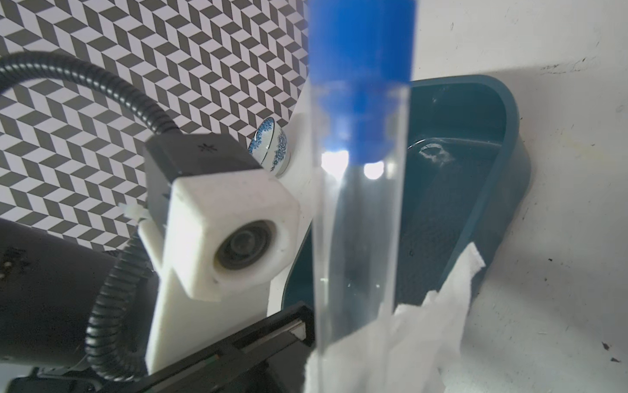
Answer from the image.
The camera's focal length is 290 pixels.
[request] What is the true 3D distance from pixel (556, 225) to pixel (191, 26) in inches?
[reply] 24.5 in
[request] How much deeper does pixel (240, 36) sit in the image than pixel (611, 334) in inches?
[reply] 18.4 in
[request] What distance is there between pixel (240, 36) and pixel (611, 334) in inches?
[reply] 26.2 in
[request] Report the depth value at pixel (556, 225). Measure in inches.
[reply] 7.2 in
